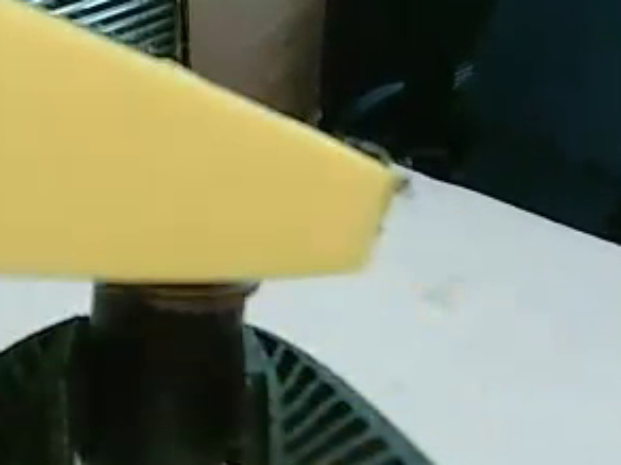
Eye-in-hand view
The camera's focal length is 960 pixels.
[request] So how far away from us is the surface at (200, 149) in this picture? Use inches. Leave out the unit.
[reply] 3.6
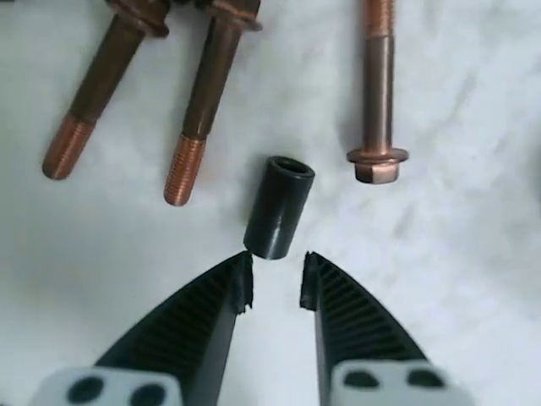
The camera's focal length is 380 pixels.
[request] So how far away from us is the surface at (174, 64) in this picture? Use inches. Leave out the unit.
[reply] 5.0
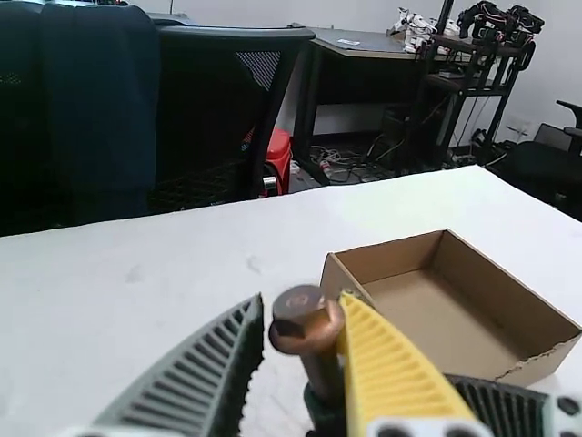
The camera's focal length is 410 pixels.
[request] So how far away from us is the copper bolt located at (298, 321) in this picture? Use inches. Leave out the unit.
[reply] 4.3
